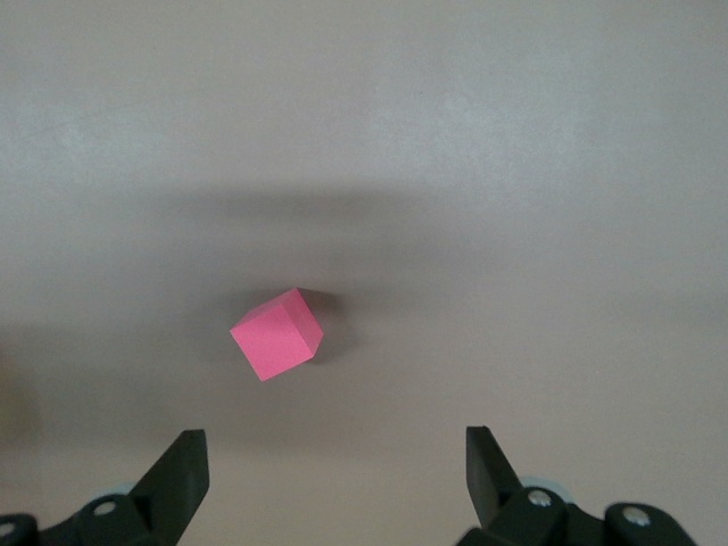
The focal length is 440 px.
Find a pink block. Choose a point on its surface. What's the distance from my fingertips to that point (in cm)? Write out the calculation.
Where the fingertips would meet: at (337, 435), depth: about 16.4 cm
Pink block: at (279, 336), depth: about 41.6 cm
Forward = object depth - fingertip depth = 41.6 - 16.4 = 25.2 cm
Right of the fingertips: about -7.2 cm
Down from the fingertips: about -0.2 cm
Total distance = sqrt(forward^2 + right^2 + down^2) = sqrt(25.2^2 + (-7.2)^2 + (-0.2)^2) = 26.2 cm
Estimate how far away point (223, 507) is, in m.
0.54
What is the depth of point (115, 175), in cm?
45.4
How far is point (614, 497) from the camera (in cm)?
49.1
